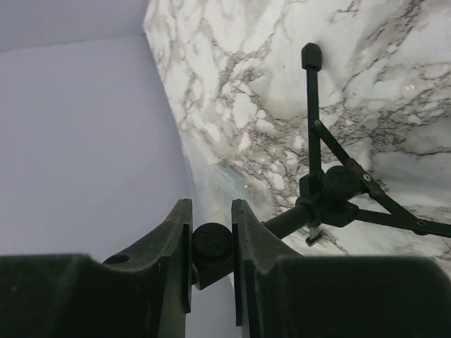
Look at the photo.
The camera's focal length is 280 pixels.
1. How far away from the fingertips is the black knob @ (x=213, y=243) (m)? Format: JSON
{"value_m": 0.022}
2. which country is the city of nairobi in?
kenya
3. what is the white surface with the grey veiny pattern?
it's a marble-look surface, probably a tabletop.
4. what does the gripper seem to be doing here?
grabbing or moving a small black tripod
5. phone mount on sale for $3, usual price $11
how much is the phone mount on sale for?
$3
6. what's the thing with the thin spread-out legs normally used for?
it's normally used to hold up something like a camera or phone and keep it steady.
